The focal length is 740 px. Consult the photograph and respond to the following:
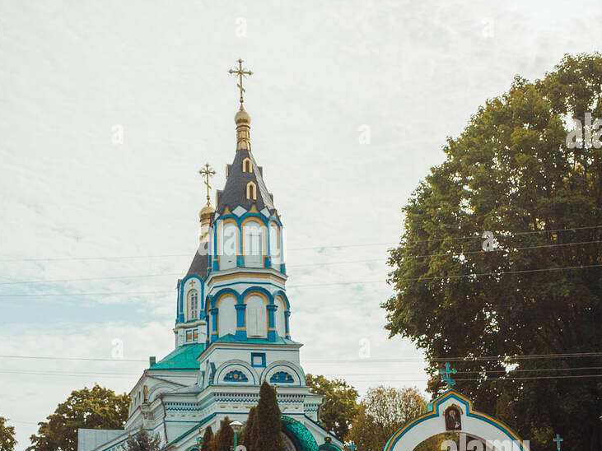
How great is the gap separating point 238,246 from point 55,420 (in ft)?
83.5

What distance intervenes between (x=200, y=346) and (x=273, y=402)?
20905 mm

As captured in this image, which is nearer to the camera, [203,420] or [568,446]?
[568,446]

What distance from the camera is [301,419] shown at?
101ft

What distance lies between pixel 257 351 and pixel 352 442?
16064 millimetres

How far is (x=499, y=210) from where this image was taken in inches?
824

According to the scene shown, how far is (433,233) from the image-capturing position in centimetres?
2230

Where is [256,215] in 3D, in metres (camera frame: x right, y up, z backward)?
(-2.02, 0.45, -33.45)

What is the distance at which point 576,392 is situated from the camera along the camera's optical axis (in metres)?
19.5

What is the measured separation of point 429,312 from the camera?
22.1 metres

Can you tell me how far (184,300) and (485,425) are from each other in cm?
3197

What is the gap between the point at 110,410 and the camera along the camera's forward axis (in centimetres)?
5065

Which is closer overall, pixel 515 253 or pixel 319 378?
pixel 515 253

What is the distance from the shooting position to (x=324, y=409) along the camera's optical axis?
51297 mm

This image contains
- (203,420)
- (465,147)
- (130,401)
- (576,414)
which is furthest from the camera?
(130,401)

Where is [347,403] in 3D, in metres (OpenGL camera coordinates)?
(3.25, -12.66, -52.47)

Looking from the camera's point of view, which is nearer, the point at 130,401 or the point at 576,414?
the point at 576,414

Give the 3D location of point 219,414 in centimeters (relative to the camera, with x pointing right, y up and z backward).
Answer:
(-336, -778, -3005)

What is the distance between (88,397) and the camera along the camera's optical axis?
51378 millimetres

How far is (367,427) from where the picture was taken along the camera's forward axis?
146 ft

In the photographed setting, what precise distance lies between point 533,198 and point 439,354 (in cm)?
528

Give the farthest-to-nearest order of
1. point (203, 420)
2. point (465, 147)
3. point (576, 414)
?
1. point (203, 420)
2. point (465, 147)
3. point (576, 414)

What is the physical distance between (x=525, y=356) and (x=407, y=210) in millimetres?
6063
